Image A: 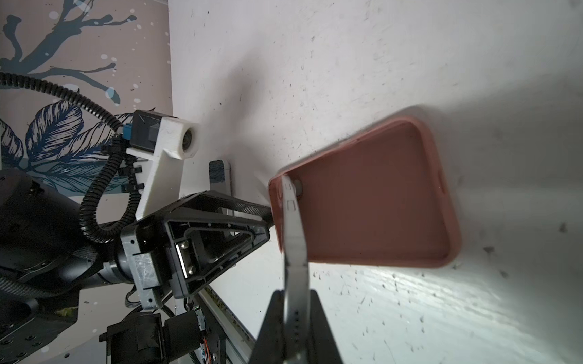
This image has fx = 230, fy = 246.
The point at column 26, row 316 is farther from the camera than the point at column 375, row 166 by 5.9 centimetres.
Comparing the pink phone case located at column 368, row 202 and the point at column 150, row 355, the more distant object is the point at column 150, row 355.
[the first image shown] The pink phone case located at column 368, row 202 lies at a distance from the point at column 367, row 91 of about 6.5 centimetres.
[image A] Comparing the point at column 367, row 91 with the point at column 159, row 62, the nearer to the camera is the point at column 367, row 91.
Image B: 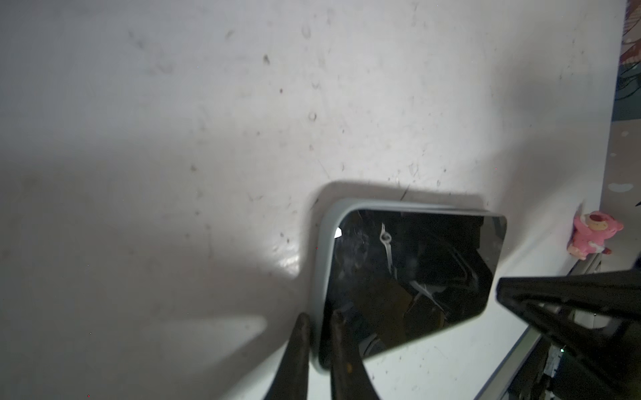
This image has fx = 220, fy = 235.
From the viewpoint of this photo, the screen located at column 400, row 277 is 11.0 centimetres away.
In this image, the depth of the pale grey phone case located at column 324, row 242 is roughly 9.2 centimetres.
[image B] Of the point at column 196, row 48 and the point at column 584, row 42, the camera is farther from the point at column 584, row 42.
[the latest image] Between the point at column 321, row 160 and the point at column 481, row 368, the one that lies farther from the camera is the point at column 481, row 368.
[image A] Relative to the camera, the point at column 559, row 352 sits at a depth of 8.7 centimetres.
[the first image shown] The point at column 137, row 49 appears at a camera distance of 63.7 centimetres.
